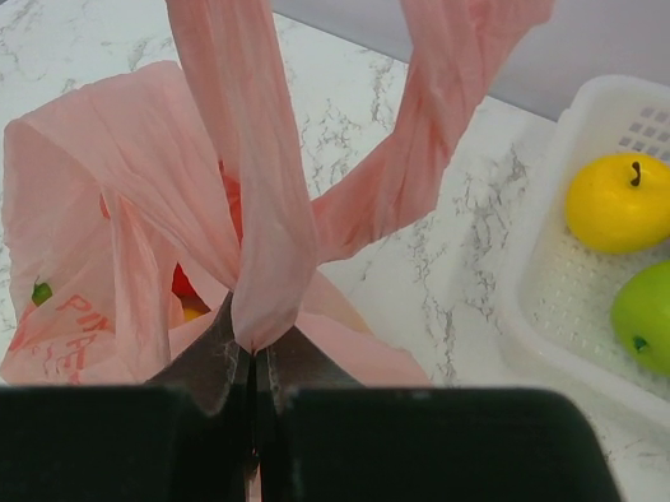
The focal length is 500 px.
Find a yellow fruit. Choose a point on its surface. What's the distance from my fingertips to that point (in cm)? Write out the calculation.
Where the fingertips would meet: pixel (254, 297), depth ≈ 14.9 cm
Yellow fruit: pixel (618, 198), depth ≈ 36.9 cm
Forward = object depth − fingertip depth = 36.9 − 14.9 = 22.0 cm
Right of the fingertips ≈ 26.9 cm
Down from the fingertips ≈ -4.3 cm
Total distance = √(forward² + right² + down²) = √(22.0² + 26.9² + (-4.3)²) = 35.0 cm
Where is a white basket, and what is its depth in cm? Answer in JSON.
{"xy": [559, 287], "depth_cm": 40.2}
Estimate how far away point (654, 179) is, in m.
0.369
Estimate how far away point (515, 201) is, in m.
0.454
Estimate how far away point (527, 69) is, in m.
0.509
